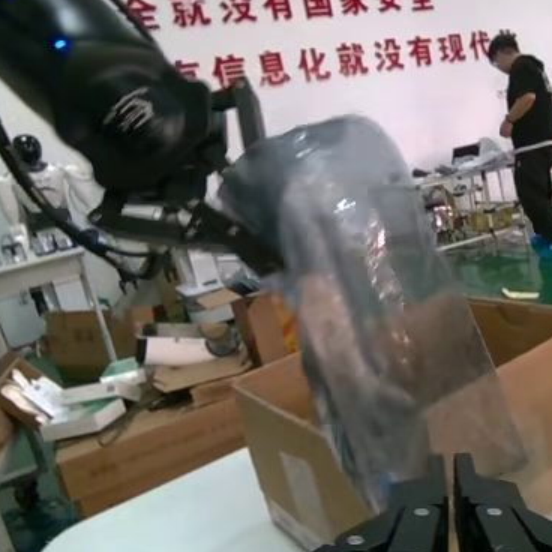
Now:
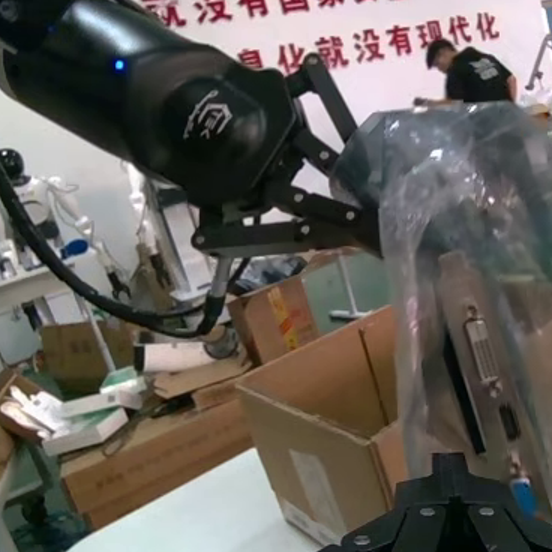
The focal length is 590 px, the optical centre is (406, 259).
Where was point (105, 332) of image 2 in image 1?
[110, 321]
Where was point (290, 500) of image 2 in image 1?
[277, 501]
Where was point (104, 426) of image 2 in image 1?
[101, 416]
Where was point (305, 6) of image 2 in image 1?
[329, 12]
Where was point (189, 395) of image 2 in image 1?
[188, 390]
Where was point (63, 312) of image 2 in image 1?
[70, 299]
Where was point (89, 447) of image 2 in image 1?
[85, 435]
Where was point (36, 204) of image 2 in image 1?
[51, 191]
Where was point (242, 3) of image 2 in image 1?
[267, 6]
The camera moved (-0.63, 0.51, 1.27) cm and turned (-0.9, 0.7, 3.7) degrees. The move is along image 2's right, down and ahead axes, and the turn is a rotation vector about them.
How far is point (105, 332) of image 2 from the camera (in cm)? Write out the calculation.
In image 1: (110, 321)
Lens distortion: small
Corrected for the turn = (110, 321) rotated by (0.9, -0.7, -3.7) degrees = (106, 331)
Shift in x = 106 - 105 = 1 px, too small to triangulate
Depth by eye ≈ 325.7 cm
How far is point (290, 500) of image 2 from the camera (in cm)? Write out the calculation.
In image 1: (277, 501)
Lens distortion: small
Corrected for the turn = (277, 501) rotated by (0.9, -0.7, -3.7) degrees = (286, 499)
Shift in x = 286 - 290 = -4 px, too small to triangulate
Depth by eye ≈ 58.5 cm
